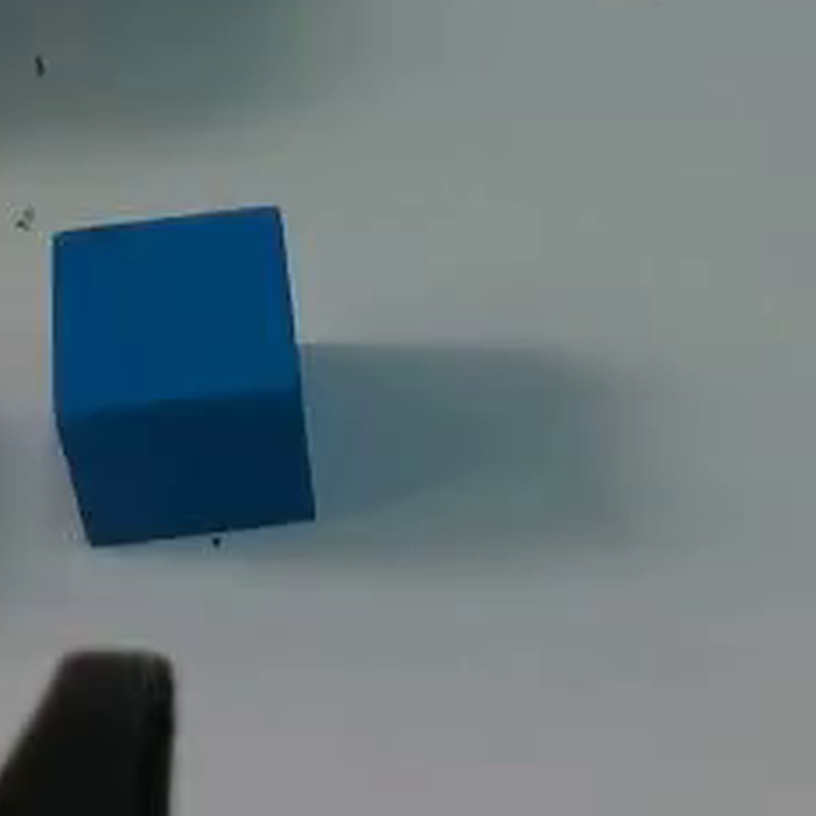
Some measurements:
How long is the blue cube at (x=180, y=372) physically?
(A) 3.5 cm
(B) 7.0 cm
B
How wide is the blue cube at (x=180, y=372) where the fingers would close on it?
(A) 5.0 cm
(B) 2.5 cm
A
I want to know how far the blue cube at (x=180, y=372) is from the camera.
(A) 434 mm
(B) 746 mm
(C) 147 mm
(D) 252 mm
A
